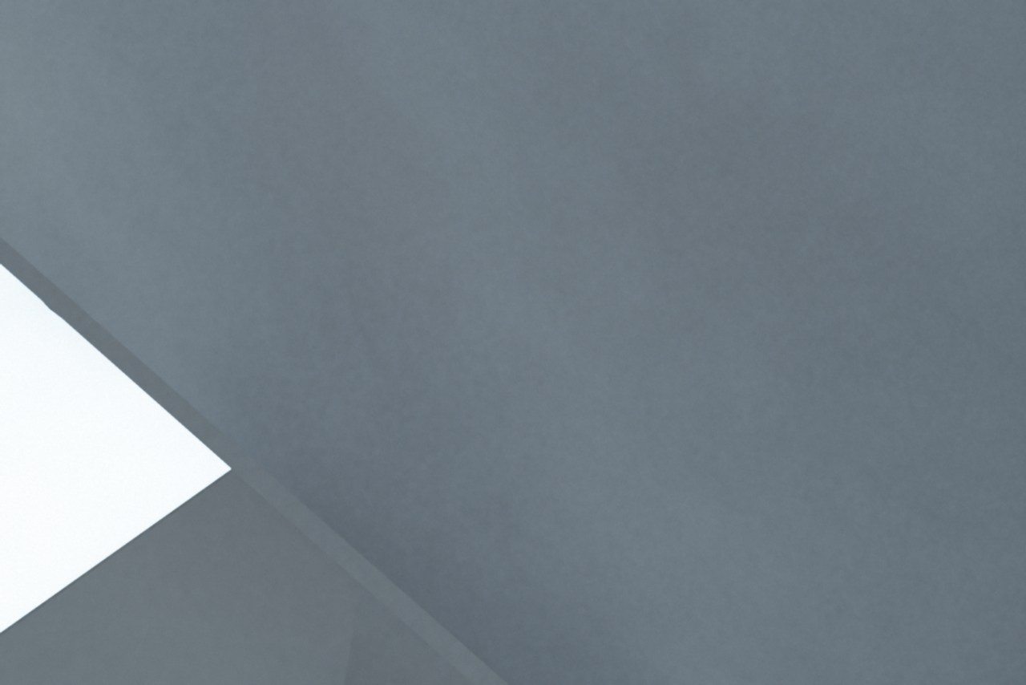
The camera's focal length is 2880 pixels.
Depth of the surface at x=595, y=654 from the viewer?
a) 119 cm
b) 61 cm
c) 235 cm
b)
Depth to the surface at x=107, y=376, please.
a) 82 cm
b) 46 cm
a)
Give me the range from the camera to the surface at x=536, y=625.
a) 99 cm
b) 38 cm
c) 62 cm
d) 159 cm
c)
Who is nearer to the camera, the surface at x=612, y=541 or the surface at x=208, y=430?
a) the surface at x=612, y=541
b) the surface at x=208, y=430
a)
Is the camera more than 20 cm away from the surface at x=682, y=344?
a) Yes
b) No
a)
